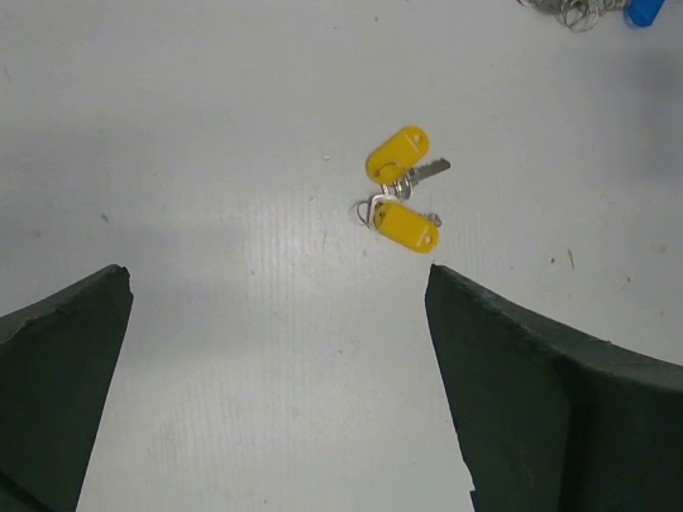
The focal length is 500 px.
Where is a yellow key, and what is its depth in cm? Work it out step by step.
Pixel: (406, 148)
Edge pixels: (386, 143), (409, 168)
Span in pixels = sqrt((409 - 386)^2 + (168 - 143)^2) = 34 px
True span ≈ 2.2 cm
Depth = focal length * true span / span in pixels = 500 * 2.2 / 34 = 32.4 cm
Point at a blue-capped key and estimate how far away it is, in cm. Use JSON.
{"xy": [648, 3], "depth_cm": 37.6}
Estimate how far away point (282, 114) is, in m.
0.301
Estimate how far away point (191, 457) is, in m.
0.284
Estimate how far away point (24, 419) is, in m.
0.088
